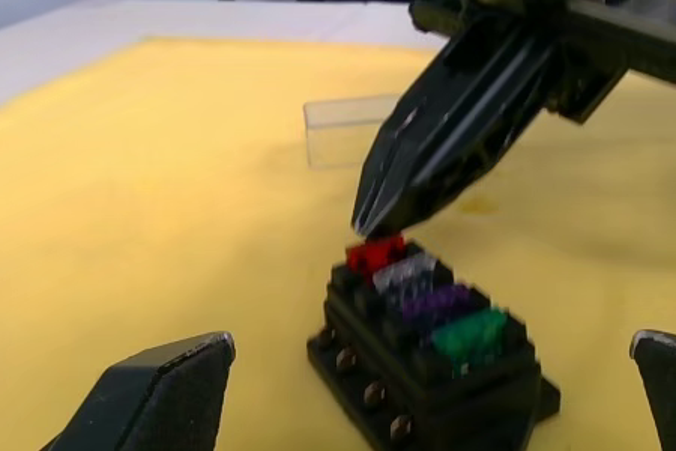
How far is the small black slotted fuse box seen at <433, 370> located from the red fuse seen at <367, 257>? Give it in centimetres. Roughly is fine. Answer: Straight line: 5 centimetres.
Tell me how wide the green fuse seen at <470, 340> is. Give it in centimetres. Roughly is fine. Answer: About 2 centimetres.
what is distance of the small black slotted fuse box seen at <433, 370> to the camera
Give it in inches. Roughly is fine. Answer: It's roughly 6 inches from the lens.
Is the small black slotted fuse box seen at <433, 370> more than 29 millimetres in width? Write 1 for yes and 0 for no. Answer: 1
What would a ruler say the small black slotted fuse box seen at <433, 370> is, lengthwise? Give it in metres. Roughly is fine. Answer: I'd put the small black slotted fuse box seen at <433, 370> at 0.07 metres.
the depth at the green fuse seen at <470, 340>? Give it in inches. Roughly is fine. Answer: Depth: 6 inches.
